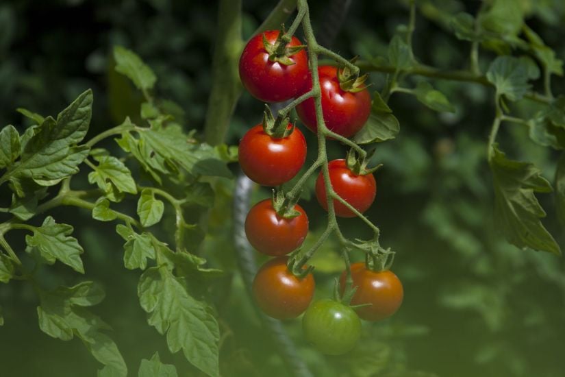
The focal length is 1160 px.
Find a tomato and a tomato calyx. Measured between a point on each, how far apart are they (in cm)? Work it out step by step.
Tomato: pixel (336, 105), depth ≈ 53.8 cm
Tomato calyx: pixel (281, 49), depth ≈ 52.5 cm
Gap in the image plane ≈ 3.5 cm
Depth gap = 53.8 - 52.5 = 1.3 cm
Distance = √(gap in the image plane² + depth gap²) = √(3.5² + 1.3²) = 3.7 cm
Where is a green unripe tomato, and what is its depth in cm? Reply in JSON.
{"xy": [331, 327], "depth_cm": 53.2}
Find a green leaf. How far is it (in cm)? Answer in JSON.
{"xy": [520, 203], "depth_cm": 59.4}
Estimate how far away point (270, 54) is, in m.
0.53
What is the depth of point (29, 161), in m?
0.54
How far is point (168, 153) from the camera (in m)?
0.59
